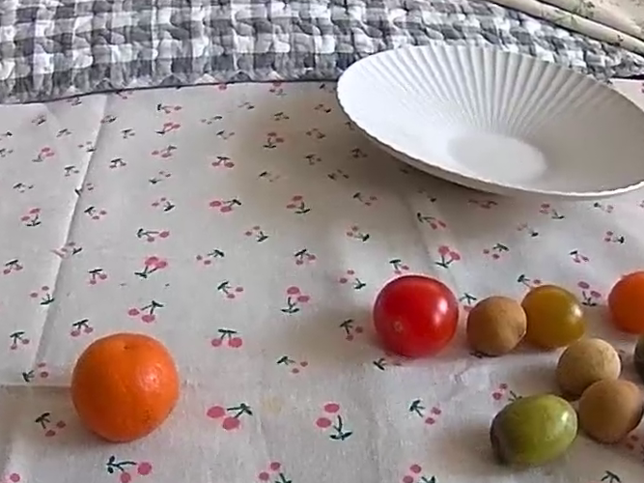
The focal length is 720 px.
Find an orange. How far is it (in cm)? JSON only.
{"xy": [125, 383], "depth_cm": 26.4}
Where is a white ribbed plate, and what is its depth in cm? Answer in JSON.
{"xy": [500, 123], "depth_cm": 46.6}
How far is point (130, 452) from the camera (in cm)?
27.5
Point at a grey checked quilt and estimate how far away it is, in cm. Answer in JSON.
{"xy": [119, 0], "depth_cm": 52.1}
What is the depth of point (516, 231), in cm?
38.5
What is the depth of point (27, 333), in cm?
32.5
